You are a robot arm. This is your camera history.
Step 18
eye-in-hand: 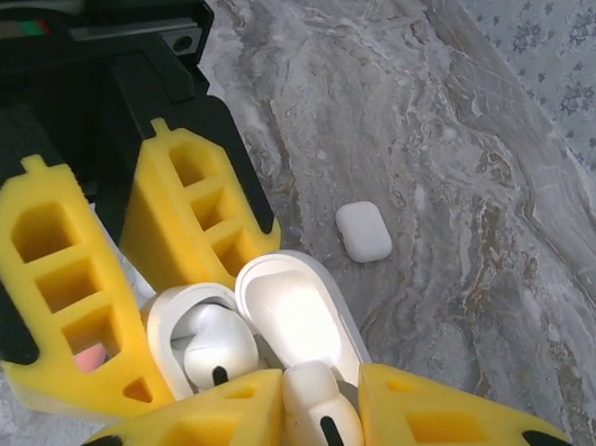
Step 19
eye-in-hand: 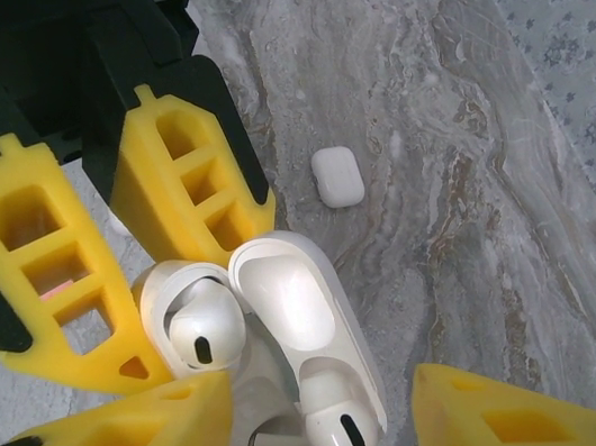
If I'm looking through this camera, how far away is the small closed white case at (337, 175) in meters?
0.413 m.
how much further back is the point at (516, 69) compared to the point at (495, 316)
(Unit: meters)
0.127 m.
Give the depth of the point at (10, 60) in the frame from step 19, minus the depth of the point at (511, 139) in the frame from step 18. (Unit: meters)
-0.450 m.
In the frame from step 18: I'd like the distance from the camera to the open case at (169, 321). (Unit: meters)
0.091 m.
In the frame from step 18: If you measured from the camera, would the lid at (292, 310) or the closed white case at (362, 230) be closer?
The lid.
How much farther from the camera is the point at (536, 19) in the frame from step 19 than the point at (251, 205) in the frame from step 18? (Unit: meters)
0.454 m.
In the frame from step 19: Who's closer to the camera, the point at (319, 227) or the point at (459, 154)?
The point at (319, 227).
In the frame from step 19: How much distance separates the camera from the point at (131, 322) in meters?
0.093 m.
